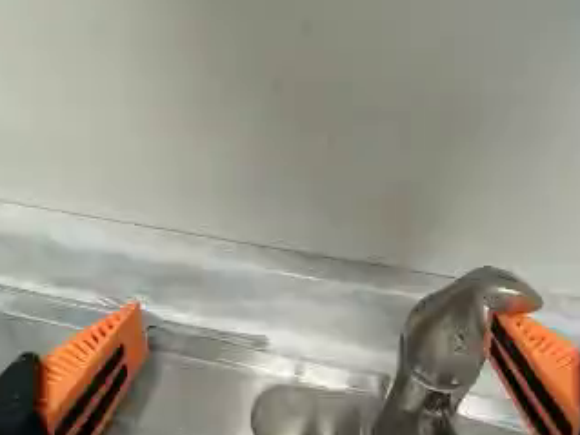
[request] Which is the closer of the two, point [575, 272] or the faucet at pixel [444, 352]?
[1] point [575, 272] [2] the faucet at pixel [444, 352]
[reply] 2
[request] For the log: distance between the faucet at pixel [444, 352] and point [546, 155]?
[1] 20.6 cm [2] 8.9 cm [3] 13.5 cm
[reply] 3
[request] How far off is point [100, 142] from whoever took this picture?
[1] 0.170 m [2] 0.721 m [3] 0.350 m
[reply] 3
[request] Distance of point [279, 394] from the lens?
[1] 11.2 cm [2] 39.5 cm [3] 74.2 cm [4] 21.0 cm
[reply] 2
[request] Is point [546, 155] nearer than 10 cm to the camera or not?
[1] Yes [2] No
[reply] 2
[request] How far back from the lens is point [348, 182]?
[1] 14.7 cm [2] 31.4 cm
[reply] 2
